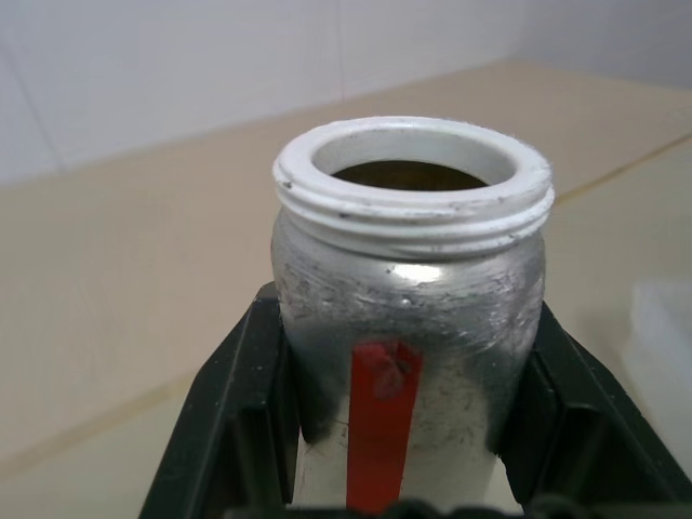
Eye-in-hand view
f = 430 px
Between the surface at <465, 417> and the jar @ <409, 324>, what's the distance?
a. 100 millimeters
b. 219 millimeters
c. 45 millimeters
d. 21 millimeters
d.
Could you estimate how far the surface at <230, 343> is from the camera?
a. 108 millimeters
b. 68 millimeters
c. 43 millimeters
b.
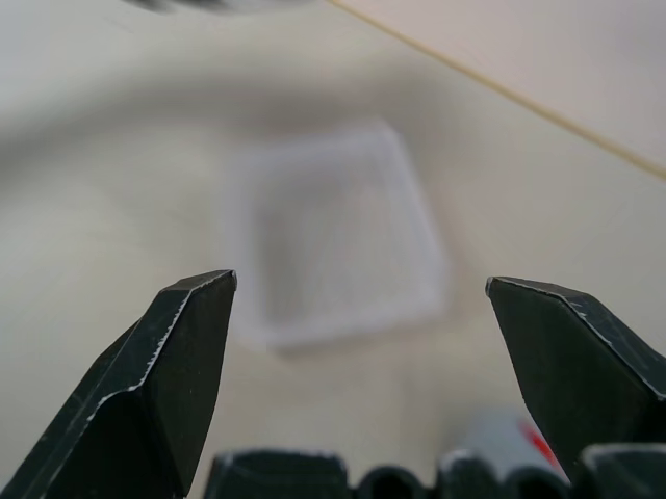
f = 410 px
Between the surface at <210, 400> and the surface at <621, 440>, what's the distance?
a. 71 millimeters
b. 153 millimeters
a.
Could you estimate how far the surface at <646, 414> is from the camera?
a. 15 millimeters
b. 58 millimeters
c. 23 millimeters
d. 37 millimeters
b.
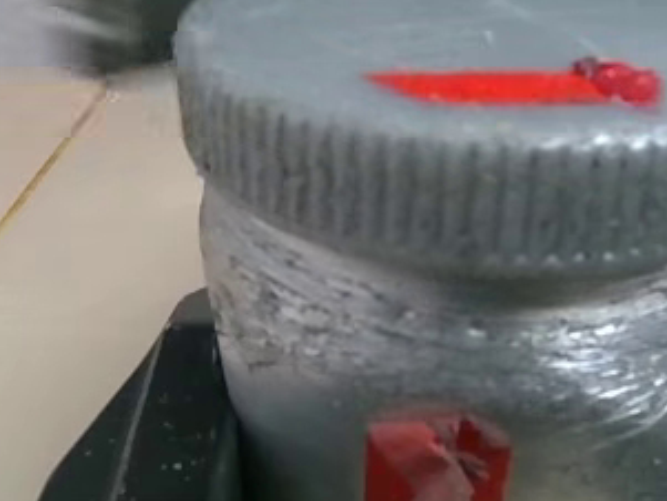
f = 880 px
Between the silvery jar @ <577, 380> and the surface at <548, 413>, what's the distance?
3 millimeters.
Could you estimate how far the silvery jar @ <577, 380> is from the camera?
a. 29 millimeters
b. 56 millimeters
b.
